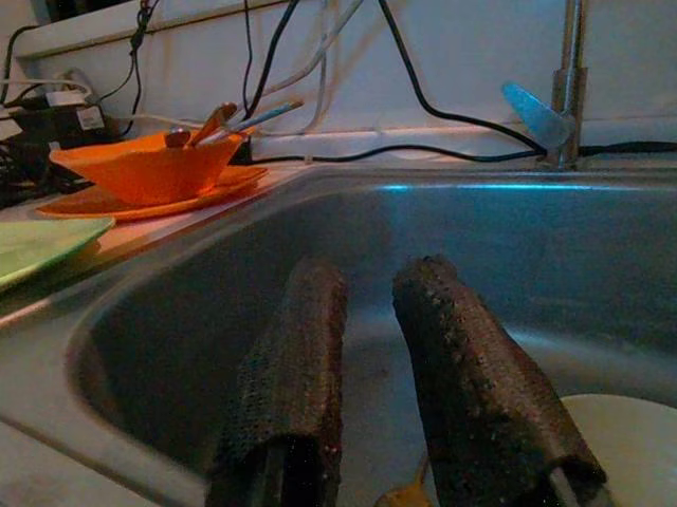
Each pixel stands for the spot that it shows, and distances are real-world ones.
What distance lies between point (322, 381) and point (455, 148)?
46.5cm

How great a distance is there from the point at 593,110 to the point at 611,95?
20mm

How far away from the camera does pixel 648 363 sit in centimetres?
37.9

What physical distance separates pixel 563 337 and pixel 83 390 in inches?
15.96

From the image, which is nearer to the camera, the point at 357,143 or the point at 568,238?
the point at 568,238

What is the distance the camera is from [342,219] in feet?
1.476

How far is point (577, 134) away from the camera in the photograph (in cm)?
38.9

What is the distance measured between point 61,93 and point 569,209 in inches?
29.11

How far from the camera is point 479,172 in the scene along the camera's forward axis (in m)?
0.423

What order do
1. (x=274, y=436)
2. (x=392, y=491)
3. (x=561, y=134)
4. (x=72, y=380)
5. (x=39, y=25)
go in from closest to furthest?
(x=274, y=436) < (x=72, y=380) < (x=392, y=491) < (x=561, y=134) < (x=39, y=25)

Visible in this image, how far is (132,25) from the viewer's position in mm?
617

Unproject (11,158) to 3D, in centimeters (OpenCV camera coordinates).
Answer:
(-51.5, -14.2, 66.0)

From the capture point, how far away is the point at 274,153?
0.611m

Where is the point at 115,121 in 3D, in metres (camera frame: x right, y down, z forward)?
(-0.385, -0.219, 0.725)

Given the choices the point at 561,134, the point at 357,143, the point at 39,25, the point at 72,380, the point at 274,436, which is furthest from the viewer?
the point at 39,25

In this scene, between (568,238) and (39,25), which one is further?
(39,25)

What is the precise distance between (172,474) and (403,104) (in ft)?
1.552

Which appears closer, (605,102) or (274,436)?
(274,436)

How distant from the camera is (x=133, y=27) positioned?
61.9 centimetres

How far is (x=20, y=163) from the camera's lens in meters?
0.656

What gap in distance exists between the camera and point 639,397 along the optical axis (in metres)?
0.370

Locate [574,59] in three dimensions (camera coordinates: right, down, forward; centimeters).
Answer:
(21.2, -17.0, 37.7)

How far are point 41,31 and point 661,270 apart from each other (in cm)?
96.3
